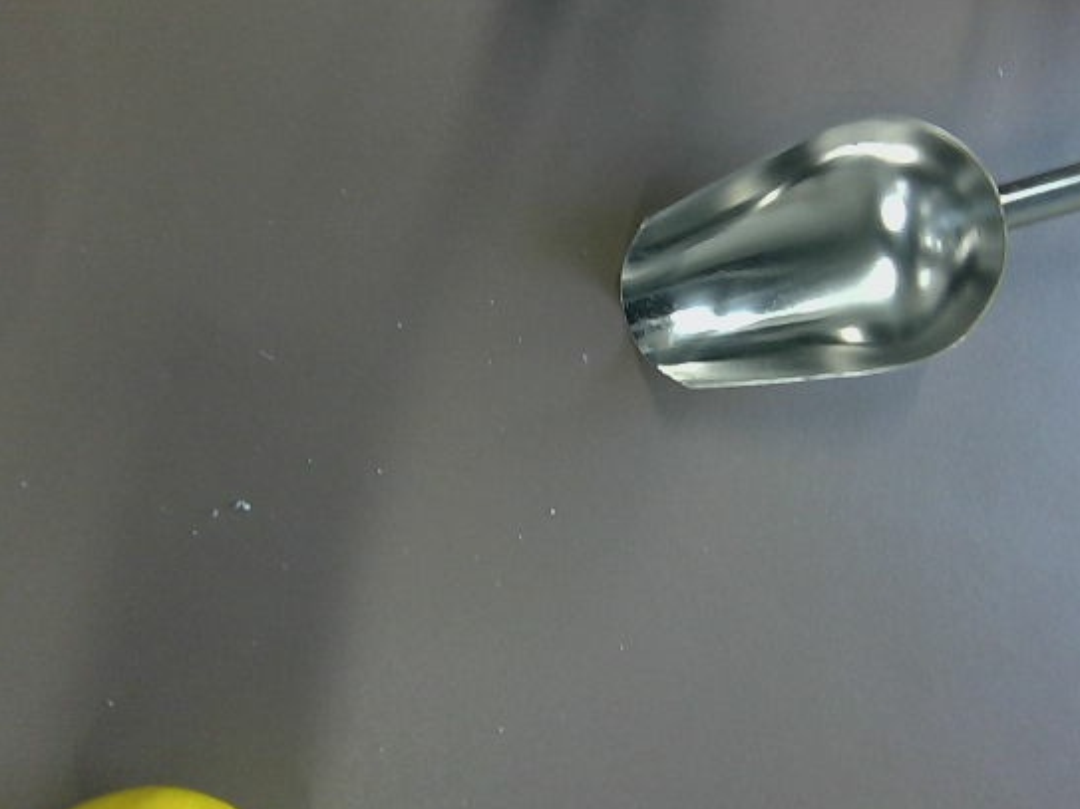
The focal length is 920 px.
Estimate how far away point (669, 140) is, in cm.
38.6
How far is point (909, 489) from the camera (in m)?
0.394
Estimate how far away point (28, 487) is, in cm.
34.2
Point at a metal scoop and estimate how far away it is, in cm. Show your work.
Location: (848, 257)
Endpoints: (874, 121), (968, 329)
Size in pixels = √((968 − 874)² + (329 − 121)²) = 228 px
Actual size ≈ 8.9 cm
Distance from the camera = focal length × actual size ÷ size in pixels = 920 × 8.9 ÷ 228 = 35.9 cm
